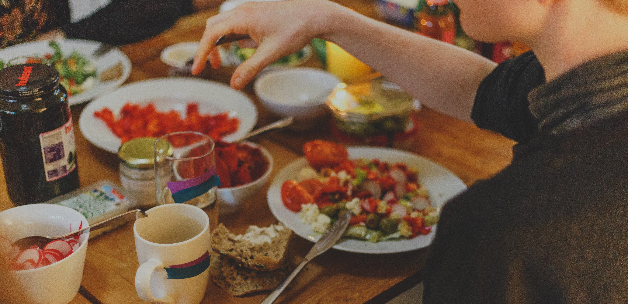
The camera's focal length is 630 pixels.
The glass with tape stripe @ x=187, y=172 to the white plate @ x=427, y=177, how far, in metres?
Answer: Close to 0.345 m.
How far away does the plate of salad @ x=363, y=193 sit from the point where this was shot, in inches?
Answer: That's 32.5 in.
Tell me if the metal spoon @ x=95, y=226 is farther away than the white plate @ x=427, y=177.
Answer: no
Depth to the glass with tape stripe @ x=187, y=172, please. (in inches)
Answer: Roughly 28.7 in from the viewpoint.
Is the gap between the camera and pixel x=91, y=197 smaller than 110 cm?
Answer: yes
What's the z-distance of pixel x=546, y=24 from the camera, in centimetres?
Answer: I'd estimate 59.5 cm.
